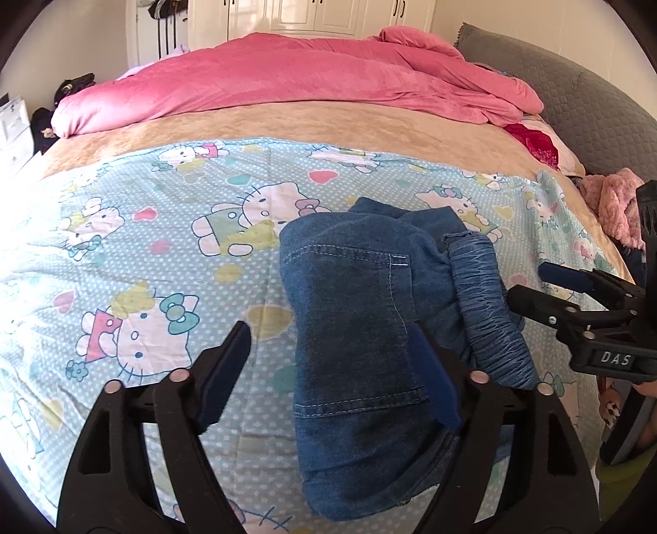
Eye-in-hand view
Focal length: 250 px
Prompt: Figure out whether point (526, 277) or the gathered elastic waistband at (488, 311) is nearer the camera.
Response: The gathered elastic waistband at (488, 311)

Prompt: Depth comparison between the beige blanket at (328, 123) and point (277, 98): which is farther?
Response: Point (277, 98)

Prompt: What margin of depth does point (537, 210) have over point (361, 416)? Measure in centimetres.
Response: 23.0 cm

